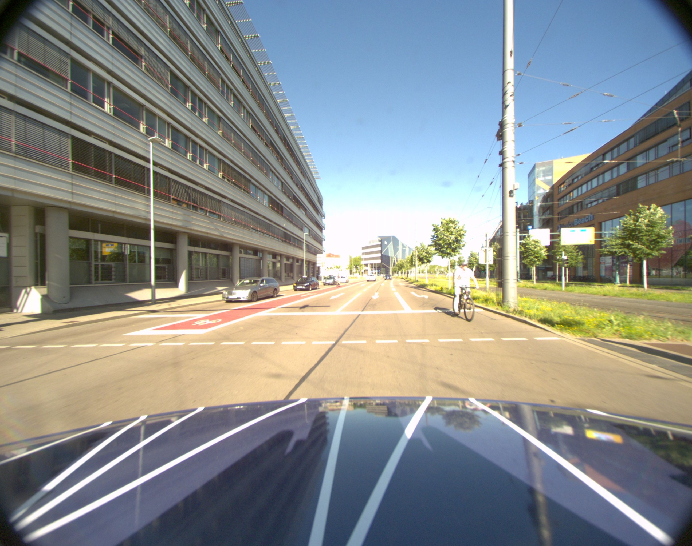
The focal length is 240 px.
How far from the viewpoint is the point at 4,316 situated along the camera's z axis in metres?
9.47

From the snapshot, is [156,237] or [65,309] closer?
[65,309]

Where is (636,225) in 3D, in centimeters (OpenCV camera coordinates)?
(2050, -354, 1720)

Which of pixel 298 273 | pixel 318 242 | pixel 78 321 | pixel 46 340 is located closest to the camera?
pixel 46 340

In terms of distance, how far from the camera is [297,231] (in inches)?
1499

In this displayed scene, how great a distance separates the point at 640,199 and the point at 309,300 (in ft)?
164

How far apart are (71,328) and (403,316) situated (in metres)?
11.3

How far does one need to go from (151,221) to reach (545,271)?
84476 mm

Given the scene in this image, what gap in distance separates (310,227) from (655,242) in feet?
142

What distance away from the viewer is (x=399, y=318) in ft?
29.0

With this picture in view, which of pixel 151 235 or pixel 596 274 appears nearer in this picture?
pixel 151 235

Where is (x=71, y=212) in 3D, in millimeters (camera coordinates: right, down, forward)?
(-11543, -2658, 10184)

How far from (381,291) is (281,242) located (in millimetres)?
15280

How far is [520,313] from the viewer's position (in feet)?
30.3

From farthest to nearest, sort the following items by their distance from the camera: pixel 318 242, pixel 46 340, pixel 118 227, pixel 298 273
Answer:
pixel 318 242
pixel 298 273
pixel 118 227
pixel 46 340

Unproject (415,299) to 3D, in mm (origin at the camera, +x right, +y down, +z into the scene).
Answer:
(4193, 1487, 15056)

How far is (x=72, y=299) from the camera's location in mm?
10470

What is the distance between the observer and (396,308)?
1165 centimetres

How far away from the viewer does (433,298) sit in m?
15.2

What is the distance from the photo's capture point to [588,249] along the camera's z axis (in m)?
46.1

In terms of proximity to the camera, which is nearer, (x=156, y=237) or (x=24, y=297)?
(x=24, y=297)

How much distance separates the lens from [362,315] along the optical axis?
9783 mm

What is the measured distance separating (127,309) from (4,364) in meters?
7.77
